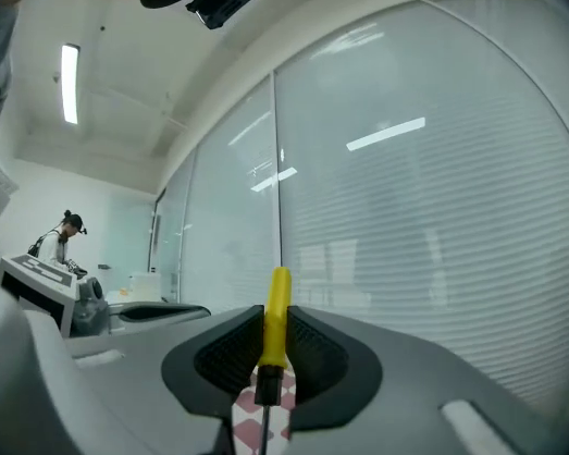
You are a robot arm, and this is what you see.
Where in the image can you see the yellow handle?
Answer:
[277, 310]
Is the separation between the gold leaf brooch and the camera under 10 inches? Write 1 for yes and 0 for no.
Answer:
not visible
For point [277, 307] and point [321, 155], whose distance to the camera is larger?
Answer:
point [321, 155]
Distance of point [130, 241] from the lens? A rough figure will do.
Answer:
about 89 inches
